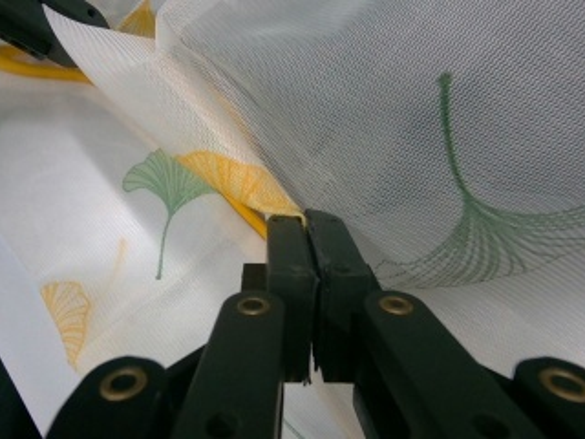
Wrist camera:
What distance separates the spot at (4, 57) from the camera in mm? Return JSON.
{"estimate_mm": 200}

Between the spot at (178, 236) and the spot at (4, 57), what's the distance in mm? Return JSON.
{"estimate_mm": 145}

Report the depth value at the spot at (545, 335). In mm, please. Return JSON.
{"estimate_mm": 128}

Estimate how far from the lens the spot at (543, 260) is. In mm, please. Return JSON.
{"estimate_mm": 128}

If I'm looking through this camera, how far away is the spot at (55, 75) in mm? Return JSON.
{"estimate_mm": 196}

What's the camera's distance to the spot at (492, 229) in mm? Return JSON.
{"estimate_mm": 135}

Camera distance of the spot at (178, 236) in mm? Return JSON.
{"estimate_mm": 165}

